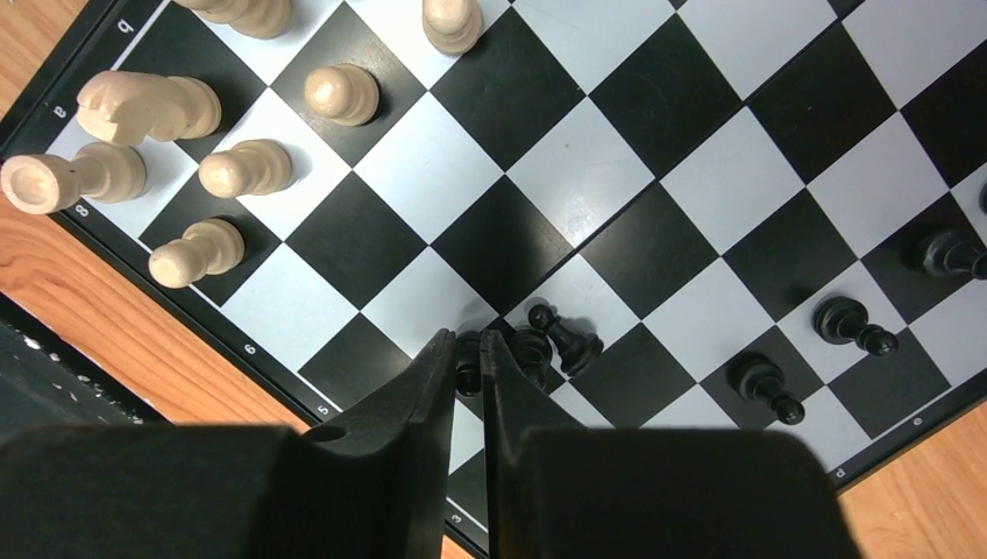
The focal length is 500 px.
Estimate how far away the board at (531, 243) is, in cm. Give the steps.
Physical size: about 25.5 cm
Endpoints: (87, 243), (914, 243)
Apparent size = 914 - 87 = 827 px
Distance = focal length * physical size / apparent size = 500 * 25.5 / 827 = 15.4 cm
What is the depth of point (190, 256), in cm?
13.0
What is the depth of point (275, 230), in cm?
15.1
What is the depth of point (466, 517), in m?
0.186
